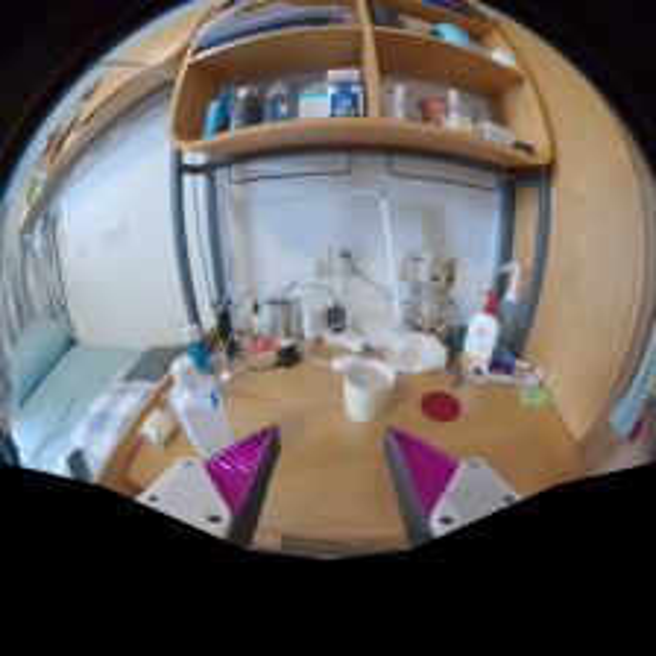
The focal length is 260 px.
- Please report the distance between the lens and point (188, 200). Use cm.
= 63.3
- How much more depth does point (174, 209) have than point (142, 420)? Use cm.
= 8.0
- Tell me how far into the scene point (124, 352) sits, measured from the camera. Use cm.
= 86.9
